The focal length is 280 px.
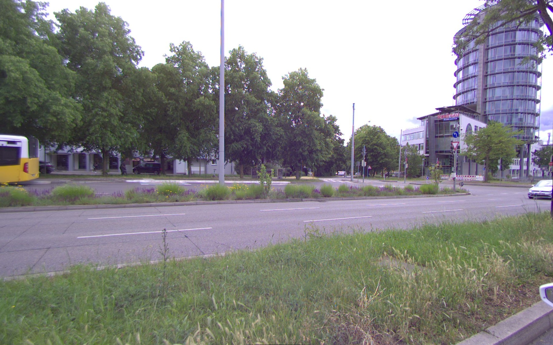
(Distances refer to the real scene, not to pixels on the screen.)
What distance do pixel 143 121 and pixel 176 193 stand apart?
71.3ft

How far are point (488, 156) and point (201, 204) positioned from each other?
223ft

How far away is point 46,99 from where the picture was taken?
20049 mm

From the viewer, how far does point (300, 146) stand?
35.6 metres

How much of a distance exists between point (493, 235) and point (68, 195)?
14349 millimetres

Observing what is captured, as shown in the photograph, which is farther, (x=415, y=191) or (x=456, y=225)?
(x=415, y=191)

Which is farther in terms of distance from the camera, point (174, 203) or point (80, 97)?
point (80, 97)

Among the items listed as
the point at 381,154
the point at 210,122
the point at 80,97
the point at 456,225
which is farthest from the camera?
the point at 381,154

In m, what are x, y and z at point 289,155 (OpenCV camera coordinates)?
(1.48, -2.59, 39.48)

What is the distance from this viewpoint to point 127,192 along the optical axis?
13.2 m

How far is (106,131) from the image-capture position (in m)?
24.9

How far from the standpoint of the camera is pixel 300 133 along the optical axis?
35302mm

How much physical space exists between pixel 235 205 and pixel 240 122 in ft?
72.1

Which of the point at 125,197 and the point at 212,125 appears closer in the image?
the point at 125,197

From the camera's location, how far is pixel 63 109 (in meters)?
20.0

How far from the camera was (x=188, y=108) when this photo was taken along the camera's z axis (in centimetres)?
3314

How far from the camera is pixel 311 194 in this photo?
1713cm

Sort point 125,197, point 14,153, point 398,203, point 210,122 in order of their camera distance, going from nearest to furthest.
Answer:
point 125,197 → point 398,203 → point 14,153 → point 210,122

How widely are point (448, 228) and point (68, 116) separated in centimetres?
2402

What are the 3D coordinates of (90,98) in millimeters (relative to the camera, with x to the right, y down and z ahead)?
(-16401, -6353, 24711)

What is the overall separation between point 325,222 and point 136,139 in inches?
1069

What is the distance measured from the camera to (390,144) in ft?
207

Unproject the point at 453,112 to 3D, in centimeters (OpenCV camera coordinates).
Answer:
(4110, -1393, 6659)
